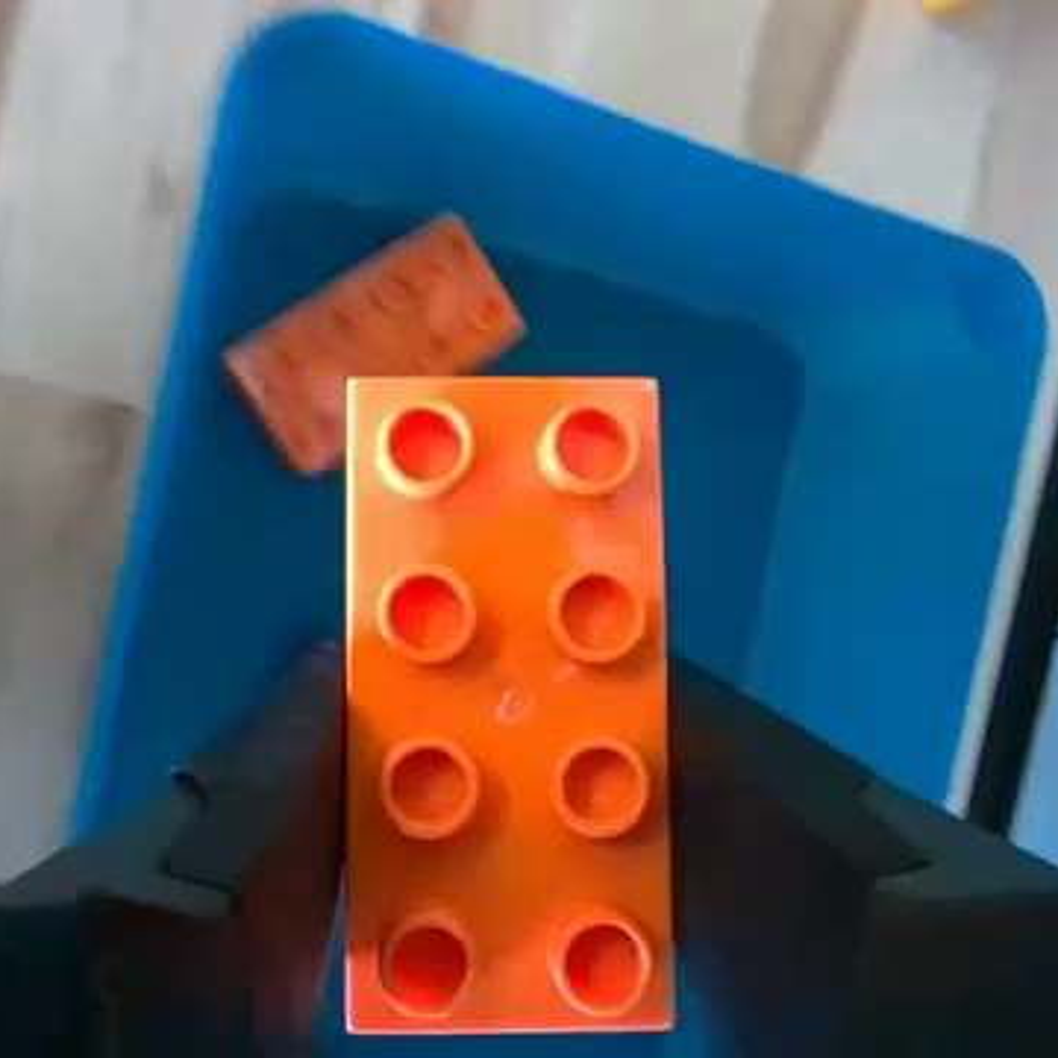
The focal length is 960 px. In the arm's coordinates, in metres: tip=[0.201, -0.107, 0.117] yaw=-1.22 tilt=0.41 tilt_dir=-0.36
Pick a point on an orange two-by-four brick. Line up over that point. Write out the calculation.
Orange two-by-four brick: at (512, 706)
Spot straight below the gripper: (499, 703)
Gap right in the picture ≈ -0.006 m
Gap up in the picture ≈ 0.004 m
Picture right, in the arm's axes = (cos(yaw), sin(yaw)) = (cos(-1.22), sin(-1.22)) = (0.344, -0.939)
Picture up, in the arm's axes = (-sin(yaw), cos(yaw)) = (0.939, 0.344)
Move = gap right × picture right + gap up × picture up = -0.006 × (0.344, -0.939) + 0.004 × (0.939, 0.344) = (0.002, 0.007) m
New position = tip + move = (0.201, -0.107) + (0.002, 0.007) = (0.203, -0.100) m
Length of the move = √(0.002² + 0.007²) = 0.007 m
Lined up to begin with (within 0.02 m)? 0.007 < 0.02, so yes
